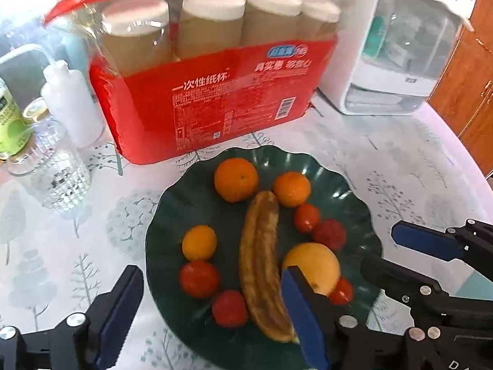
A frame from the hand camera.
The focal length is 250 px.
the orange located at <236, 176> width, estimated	46mm
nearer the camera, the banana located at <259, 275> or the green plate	the banana
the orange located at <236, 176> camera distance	251mm
